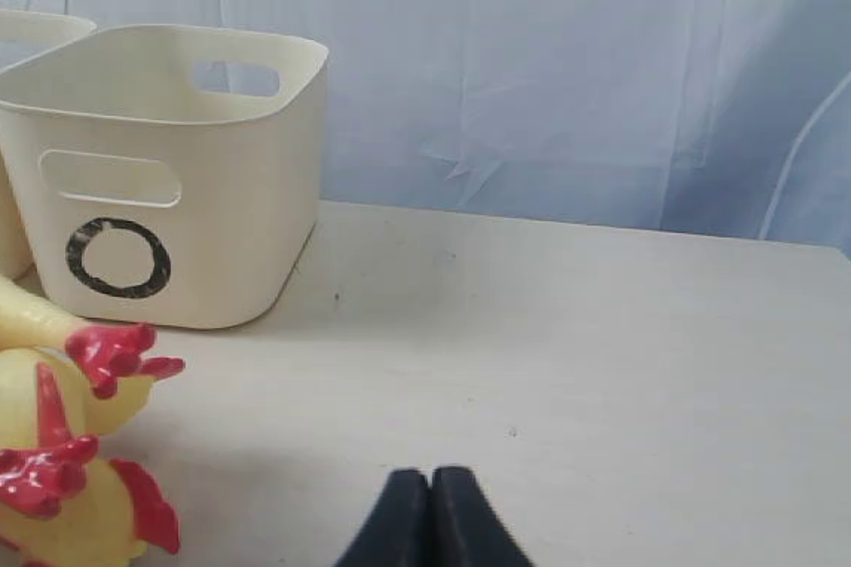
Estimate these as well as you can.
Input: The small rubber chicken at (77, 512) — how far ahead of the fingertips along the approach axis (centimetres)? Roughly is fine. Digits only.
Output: 15
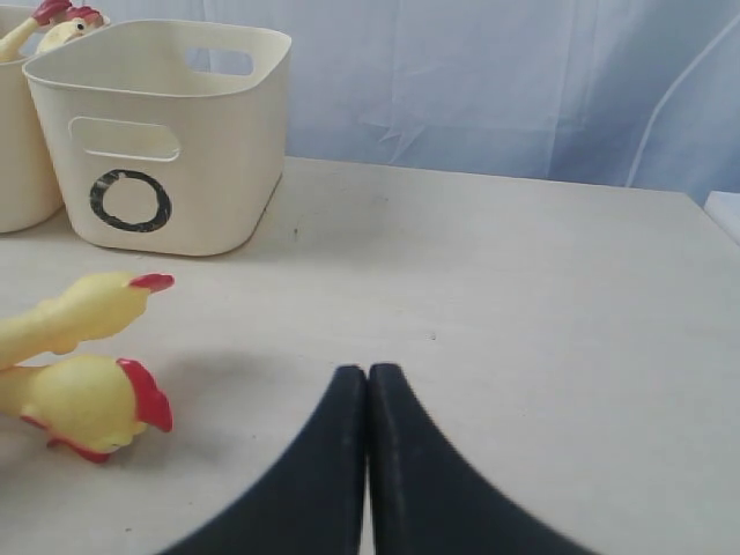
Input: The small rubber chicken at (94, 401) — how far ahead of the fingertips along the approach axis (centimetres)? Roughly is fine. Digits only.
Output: 15
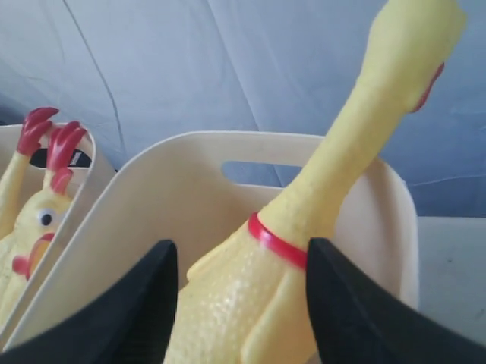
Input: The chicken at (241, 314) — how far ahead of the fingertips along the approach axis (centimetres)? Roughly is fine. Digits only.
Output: 3
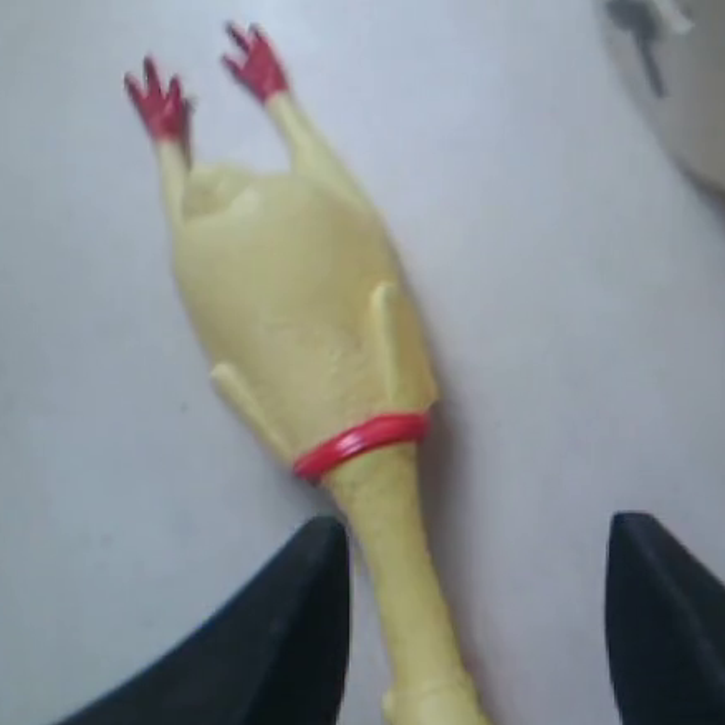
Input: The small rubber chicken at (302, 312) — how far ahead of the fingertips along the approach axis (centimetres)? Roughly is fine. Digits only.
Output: 18
